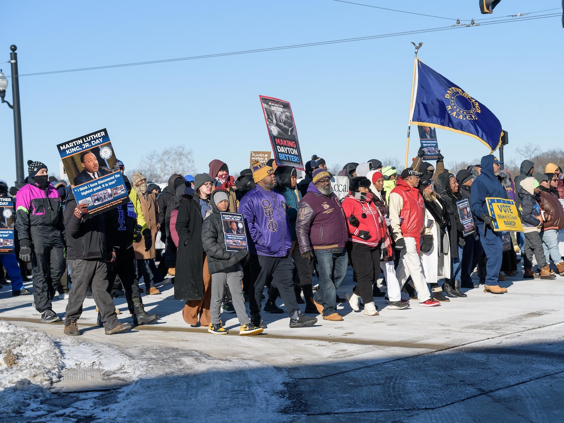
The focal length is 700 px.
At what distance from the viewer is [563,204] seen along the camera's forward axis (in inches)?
581

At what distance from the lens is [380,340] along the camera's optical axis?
7817 millimetres

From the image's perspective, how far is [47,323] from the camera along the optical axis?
32.8ft

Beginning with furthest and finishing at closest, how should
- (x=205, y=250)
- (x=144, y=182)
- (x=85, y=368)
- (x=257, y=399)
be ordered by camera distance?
(x=144, y=182) > (x=205, y=250) > (x=85, y=368) > (x=257, y=399)

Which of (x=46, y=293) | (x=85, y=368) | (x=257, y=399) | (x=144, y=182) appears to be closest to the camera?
(x=257, y=399)

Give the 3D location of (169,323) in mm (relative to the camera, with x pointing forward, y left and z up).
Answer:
(9694, 1557, -1555)

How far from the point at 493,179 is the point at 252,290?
17.9 ft

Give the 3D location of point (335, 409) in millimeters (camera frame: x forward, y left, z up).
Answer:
(5091, -391, -1453)

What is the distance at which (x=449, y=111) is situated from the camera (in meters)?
16.2

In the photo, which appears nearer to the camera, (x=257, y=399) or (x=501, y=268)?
(x=257, y=399)

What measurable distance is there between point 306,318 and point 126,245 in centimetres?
261

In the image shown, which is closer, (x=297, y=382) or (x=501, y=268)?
(x=297, y=382)

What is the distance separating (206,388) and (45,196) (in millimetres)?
5608

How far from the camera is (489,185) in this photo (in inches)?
476

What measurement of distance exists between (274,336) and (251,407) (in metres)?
3.17

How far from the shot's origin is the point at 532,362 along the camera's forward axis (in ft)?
20.7

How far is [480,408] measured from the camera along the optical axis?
498cm

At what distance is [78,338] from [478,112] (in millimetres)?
11373

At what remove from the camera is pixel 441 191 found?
39.8 feet

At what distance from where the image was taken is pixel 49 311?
10.1 metres

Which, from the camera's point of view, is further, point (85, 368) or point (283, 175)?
point (283, 175)

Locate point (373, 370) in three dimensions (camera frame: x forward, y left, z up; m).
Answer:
(6.24, -0.83, -1.43)

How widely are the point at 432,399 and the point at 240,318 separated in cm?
368
